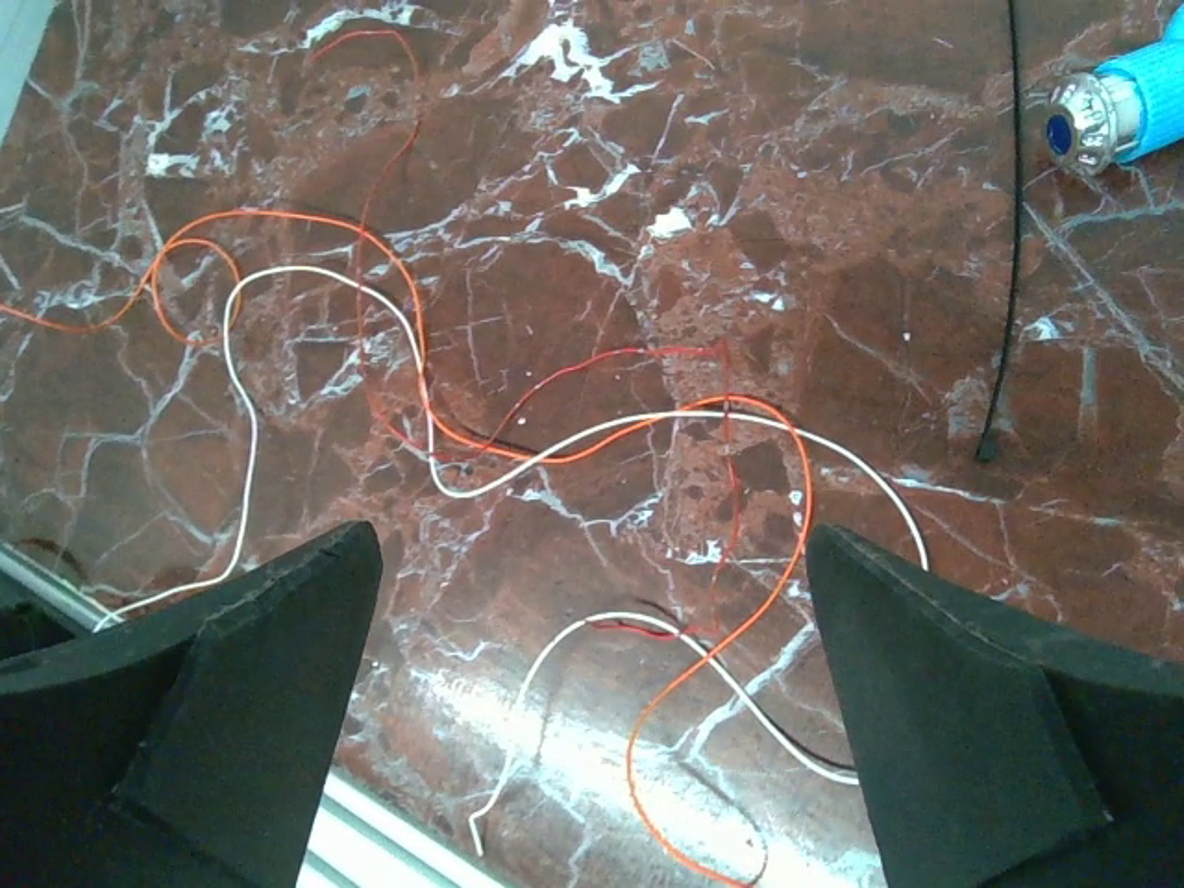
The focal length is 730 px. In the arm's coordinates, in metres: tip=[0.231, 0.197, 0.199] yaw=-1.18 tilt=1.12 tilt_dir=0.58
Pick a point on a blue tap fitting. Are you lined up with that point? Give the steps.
Blue tap fitting: pixel (1112, 115)
Where the gripper would land if lowered straight down: (735, 573)
Offset right in the image ≈ 0.152 m
Offset up in the image ≈ 0.160 m
Image right, in the arm's axes = (cos(yaw), sin(yaw)) = (cos(-1.18), sin(-1.18)) = (0.381, -0.925)
Image up, in the arm's axes = (-sin(yaw), cos(yaw)) = (0.925, 0.381)
Move = offset right × image right + offset up × image up = 0.152 × (0.381, -0.925) + 0.160 × (0.925, 0.381) = (0.206, -0.080) m
Goal = tip + move = (0.231, 0.197) + (0.206, -0.080) = (0.437, 0.117) m
Distance to move = √(0.206² + (-0.080)²) = 0.221 m
Lined up (within 0.02 m)? 0.221 ≥ 0.02, so no
